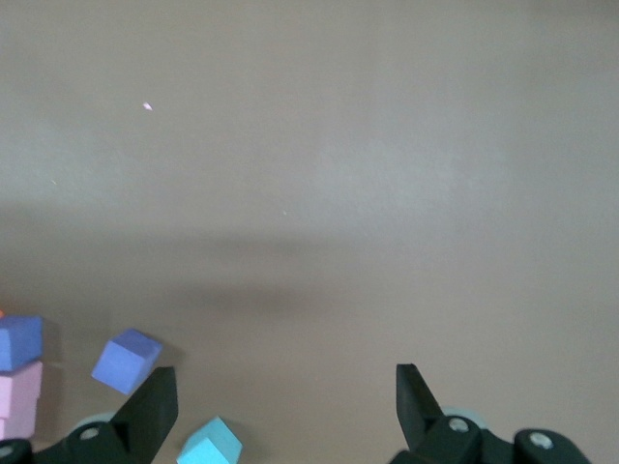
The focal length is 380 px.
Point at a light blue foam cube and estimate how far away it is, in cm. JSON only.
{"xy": [214, 445], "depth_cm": 52.8}
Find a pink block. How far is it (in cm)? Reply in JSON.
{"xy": [20, 386], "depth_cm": 54.7}
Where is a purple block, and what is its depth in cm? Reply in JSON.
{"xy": [130, 355], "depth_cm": 52.0}
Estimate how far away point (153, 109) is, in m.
0.55
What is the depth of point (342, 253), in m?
0.56
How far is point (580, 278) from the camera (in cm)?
54.6
